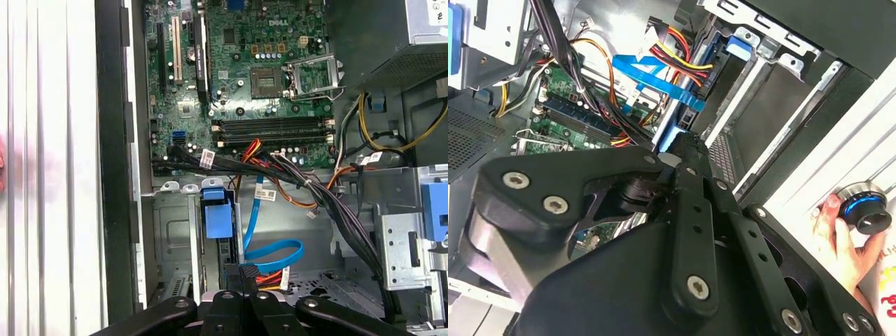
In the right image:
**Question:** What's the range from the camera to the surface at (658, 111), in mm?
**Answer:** It's about 306 mm away.

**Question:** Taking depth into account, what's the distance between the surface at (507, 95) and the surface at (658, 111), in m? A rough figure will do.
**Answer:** It comes to 0.19 m.

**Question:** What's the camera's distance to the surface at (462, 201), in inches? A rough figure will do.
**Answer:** Somewhere near 12 in.

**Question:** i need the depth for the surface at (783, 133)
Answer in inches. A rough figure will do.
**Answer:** Looks like 8 in.

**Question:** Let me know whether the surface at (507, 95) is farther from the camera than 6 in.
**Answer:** yes

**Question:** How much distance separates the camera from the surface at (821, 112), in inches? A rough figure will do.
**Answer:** It's 7 in away.

